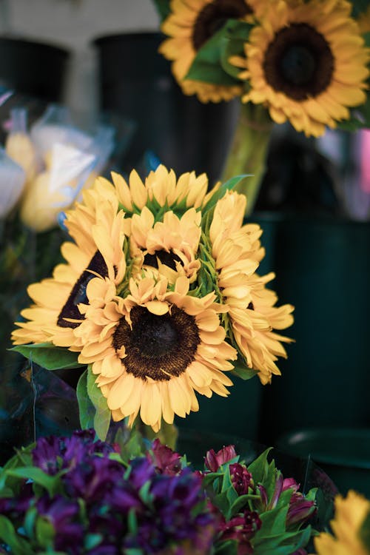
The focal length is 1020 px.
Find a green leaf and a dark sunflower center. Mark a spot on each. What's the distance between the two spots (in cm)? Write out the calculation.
Green leaf: pixel (98, 406), depth ≈ 90.4 cm
Dark sunflower center: pixel (157, 342), depth ≈ 91.8 cm
Difference across the image ≈ 7.6 cm
Depth difference = 91.8 - 90.4 = 1.4 cm
Total distance = √(difference across the image² + depth difference²) = √(7.6² + 1.4²) = 7.7 cm
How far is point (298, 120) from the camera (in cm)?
120.1
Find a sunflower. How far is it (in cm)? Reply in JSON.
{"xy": [246, 288], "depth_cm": 89.9}
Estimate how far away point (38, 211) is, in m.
1.298
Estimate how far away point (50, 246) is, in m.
1.361
